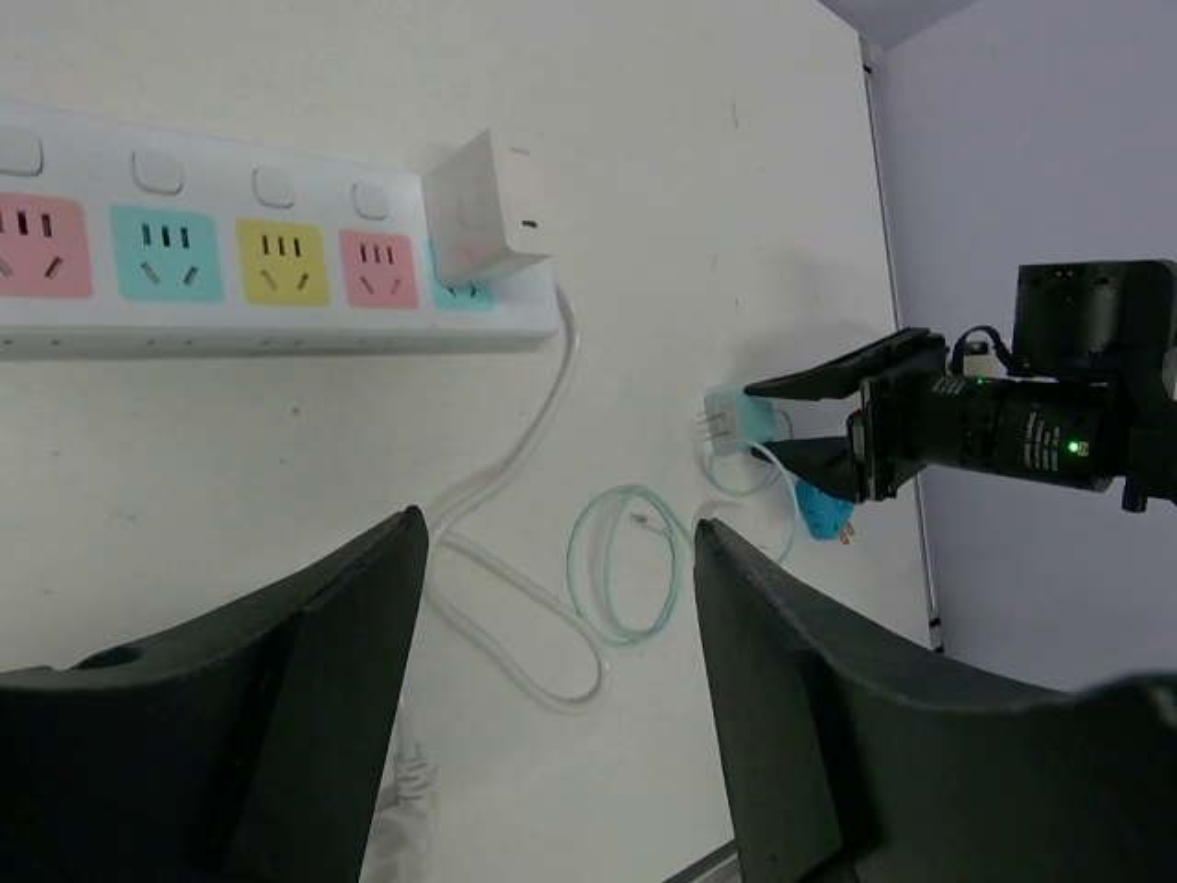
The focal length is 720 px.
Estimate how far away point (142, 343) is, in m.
0.26
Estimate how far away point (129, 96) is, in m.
0.28
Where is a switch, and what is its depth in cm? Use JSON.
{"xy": [157, 170], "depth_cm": 25.7}
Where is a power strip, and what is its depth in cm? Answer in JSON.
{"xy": [153, 240], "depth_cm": 25.5}
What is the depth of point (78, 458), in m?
0.26
